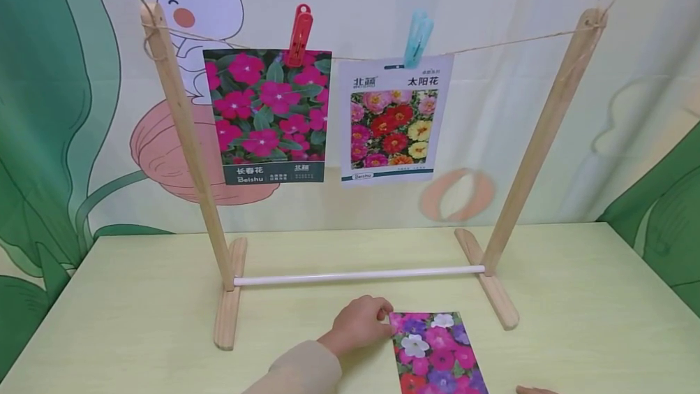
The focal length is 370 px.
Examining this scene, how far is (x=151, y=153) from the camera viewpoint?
559 millimetres

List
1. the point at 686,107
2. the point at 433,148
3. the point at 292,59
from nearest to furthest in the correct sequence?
1. the point at 292,59
2. the point at 433,148
3. the point at 686,107

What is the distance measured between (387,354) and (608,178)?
540 mm

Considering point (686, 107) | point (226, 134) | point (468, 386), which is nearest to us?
point (226, 134)

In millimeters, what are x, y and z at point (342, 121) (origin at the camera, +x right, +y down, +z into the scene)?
(-7, -89, 394)

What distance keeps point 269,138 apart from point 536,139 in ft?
1.06

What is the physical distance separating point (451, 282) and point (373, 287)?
0.429 feet

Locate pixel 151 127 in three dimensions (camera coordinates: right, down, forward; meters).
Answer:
(-0.283, -0.111, 0.527)

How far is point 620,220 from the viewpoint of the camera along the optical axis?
751 mm

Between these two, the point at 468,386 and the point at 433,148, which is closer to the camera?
the point at 433,148

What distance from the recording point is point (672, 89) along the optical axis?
567 mm

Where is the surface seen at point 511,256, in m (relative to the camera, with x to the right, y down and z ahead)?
(0.303, 0.124, 0.710)

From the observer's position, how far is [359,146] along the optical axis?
417 mm

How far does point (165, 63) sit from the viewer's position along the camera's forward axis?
1.064ft

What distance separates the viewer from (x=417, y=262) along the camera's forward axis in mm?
674

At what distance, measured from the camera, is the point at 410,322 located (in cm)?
57.5

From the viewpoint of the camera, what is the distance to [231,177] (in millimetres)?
416

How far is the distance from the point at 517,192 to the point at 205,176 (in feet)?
1.35

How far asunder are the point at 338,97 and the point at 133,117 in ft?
1.05

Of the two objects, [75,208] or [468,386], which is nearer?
[468,386]

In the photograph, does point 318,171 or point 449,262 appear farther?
point 449,262

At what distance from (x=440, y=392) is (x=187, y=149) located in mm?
456

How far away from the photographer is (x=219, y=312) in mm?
562
